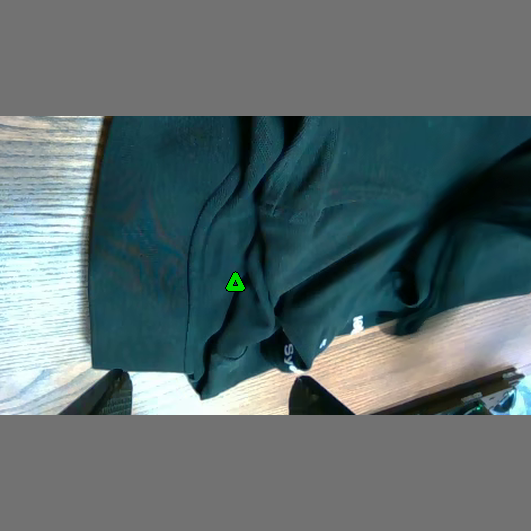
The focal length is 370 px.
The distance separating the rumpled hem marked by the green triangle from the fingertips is 12 centimetres.
